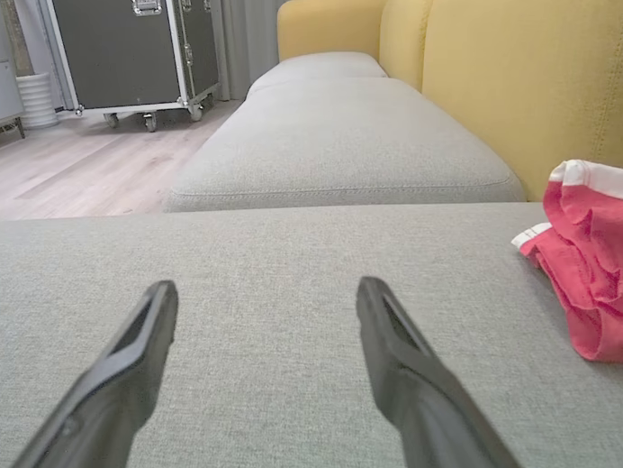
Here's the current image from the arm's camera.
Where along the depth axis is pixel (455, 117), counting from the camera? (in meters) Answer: 1.12 metres
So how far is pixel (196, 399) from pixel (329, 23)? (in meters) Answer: 2.80 metres
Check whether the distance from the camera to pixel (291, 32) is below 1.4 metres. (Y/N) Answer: N
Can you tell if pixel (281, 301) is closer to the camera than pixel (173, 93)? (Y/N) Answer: Y
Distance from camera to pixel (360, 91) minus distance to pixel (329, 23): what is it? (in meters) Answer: -1.46 metres
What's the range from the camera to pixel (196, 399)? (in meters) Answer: 0.22 metres
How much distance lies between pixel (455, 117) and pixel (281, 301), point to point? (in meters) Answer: 0.95 metres
